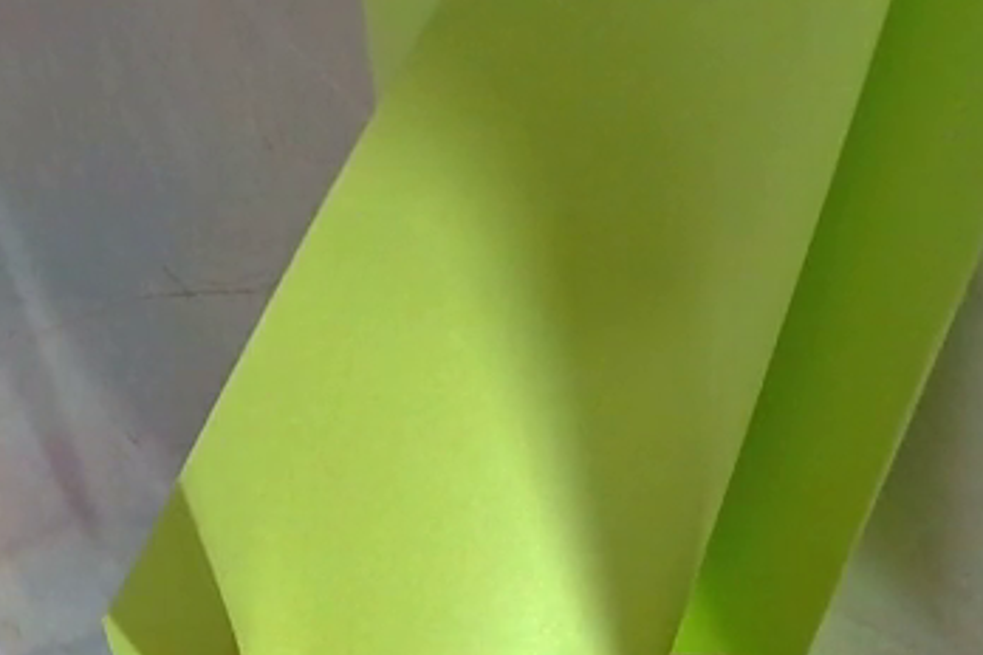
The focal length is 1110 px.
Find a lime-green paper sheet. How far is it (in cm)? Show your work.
Pixel: (676, 176)
Edge pixels: (349, 162), (912, 396)
Apparent size = sqrt((912 - 349)^2 + (396 - 162)^2) = 610 px
Actual size: about 4.5 cm
Depth = focal length * actual size / apparent size = 1110 * 4.5 / 610 = 8.2 cm
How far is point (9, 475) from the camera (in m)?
0.244
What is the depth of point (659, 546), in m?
0.084
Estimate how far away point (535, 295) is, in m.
0.080
